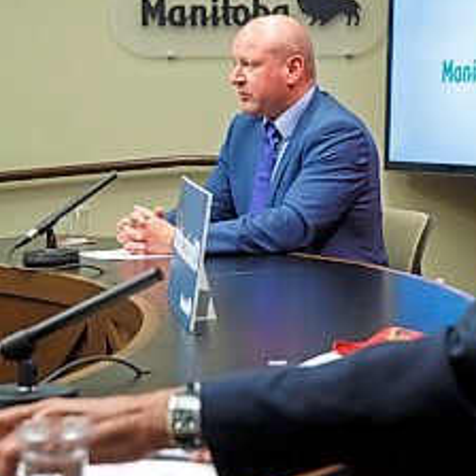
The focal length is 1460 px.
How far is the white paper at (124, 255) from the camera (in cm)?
367.2
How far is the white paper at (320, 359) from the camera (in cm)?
213.0
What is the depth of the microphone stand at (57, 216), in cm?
352.1
